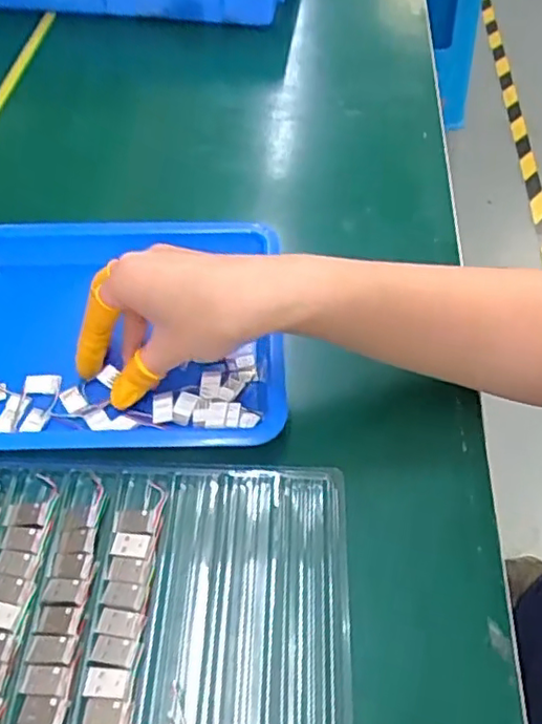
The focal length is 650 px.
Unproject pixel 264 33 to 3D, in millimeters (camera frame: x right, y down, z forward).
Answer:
(-6, -342, 670)

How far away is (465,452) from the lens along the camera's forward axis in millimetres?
367

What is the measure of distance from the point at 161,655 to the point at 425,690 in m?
0.122

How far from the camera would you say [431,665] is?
0.309m

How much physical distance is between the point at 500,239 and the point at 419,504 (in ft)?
4.868

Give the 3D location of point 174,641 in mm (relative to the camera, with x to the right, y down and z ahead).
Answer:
(-45, 131, 307)

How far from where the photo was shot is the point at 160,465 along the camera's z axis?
1.153 ft

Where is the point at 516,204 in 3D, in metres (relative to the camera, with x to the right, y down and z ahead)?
(0.658, -0.423, 1.727)

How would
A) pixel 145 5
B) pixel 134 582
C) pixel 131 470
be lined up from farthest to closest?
pixel 145 5 > pixel 131 470 > pixel 134 582

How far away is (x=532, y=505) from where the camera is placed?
112.8cm

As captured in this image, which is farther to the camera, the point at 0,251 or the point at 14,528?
the point at 0,251

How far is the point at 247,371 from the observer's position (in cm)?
39.6

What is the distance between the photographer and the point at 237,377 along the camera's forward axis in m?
0.394

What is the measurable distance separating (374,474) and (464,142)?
161.2cm

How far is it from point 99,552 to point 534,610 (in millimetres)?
316

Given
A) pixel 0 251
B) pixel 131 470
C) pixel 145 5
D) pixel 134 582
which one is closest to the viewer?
pixel 134 582

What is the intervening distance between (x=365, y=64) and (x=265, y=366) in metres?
0.369

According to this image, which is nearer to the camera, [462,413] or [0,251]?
[462,413]

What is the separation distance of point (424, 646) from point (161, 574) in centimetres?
13.1

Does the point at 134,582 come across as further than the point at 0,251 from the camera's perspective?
No

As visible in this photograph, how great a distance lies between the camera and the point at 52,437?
34.7cm

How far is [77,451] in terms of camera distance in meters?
0.345

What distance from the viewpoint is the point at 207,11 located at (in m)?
0.652
